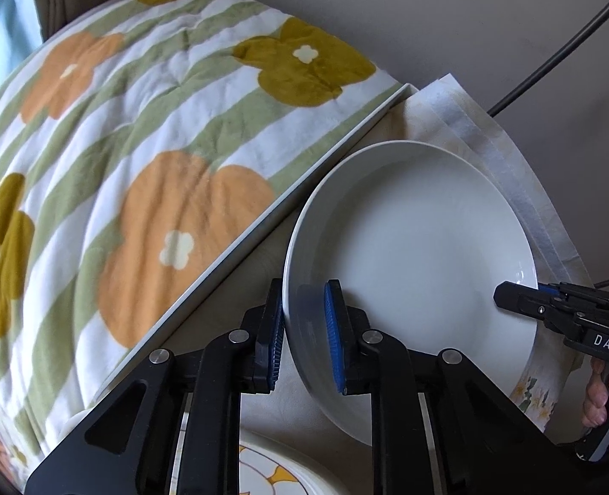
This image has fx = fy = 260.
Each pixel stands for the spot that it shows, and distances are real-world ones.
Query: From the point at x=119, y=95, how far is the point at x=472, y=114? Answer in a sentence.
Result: distance from the point at x=119, y=95 to the point at x=472, y=114 is roughly 17.9 in
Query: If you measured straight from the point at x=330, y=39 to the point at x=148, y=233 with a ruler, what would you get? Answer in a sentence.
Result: The real-world distance between the point at x=330, y=39 and the point at x=148, y=233 is approximately 18.3 in.
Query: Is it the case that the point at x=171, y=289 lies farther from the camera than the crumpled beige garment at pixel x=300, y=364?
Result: I can't tell, because I don't see any crumpled beige garment.
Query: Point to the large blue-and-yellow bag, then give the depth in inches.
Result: This photo doesn't show any large blue-and-yellow bag.
